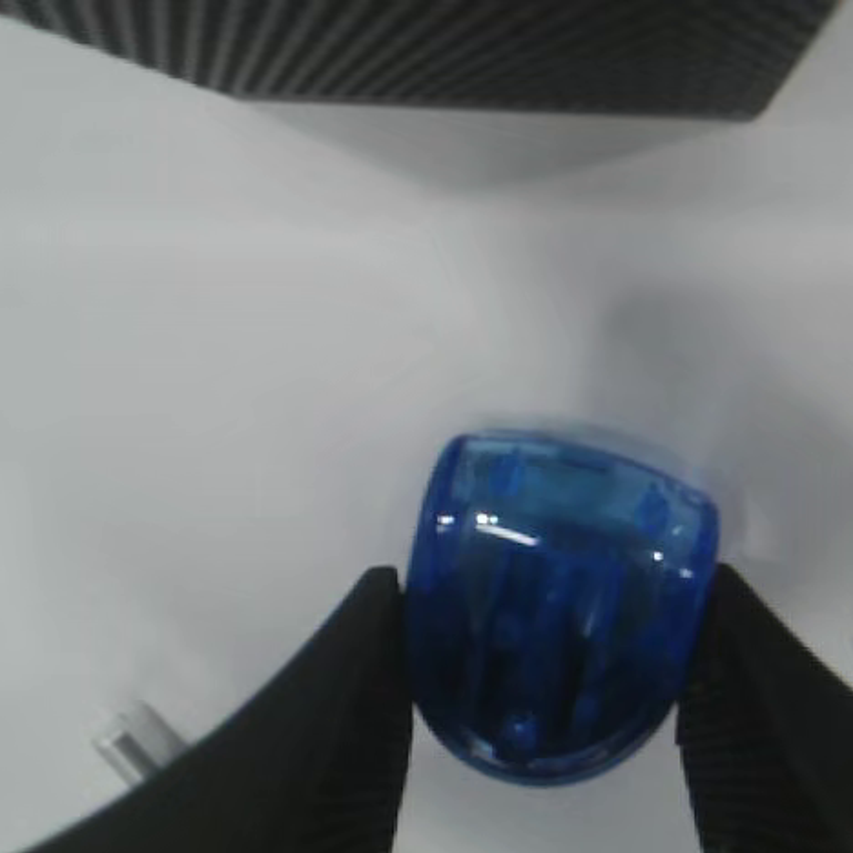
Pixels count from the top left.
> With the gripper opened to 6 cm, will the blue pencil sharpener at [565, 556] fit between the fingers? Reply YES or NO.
YES
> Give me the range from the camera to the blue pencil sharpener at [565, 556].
Maybe 104 mm.
